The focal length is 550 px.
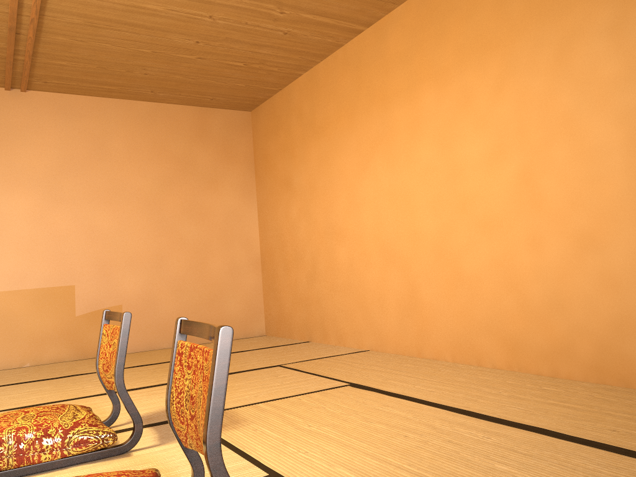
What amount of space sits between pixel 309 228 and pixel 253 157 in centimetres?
145

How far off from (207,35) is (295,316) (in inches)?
106

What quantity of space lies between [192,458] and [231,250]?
14.5 ft

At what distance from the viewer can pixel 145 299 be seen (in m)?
5.44

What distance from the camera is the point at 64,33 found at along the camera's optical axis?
3.98 metres

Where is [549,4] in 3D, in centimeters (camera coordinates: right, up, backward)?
(121, 129, -289)

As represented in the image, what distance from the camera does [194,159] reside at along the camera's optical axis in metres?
5.80

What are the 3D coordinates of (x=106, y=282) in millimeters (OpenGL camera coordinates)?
(-2022, -319, -5264)

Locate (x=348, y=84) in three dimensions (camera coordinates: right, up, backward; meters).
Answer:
(0.25, 1.35, -4.50)

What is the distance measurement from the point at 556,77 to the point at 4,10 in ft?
11.3

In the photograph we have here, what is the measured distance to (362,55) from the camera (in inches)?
170

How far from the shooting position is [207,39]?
4247 millimetres

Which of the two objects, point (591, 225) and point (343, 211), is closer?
point (591, 225)

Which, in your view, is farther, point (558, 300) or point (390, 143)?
point (390, 143)

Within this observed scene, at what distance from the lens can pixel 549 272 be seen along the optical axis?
295 cm

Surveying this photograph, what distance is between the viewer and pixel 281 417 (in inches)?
99.4

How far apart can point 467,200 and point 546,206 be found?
0.57m

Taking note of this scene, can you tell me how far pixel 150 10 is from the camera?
3.74 metres

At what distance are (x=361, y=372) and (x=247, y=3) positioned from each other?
2570mm

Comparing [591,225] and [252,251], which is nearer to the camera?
[591,225]

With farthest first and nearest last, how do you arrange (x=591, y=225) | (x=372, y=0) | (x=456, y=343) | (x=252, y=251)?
(x=252, y=251) → (x=372, y=0) → (x=456, y=343) → (x=591, y=225)

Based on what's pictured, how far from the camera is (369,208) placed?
14.2ft

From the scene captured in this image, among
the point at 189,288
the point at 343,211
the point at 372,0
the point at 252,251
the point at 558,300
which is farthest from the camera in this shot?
the point at 252,251
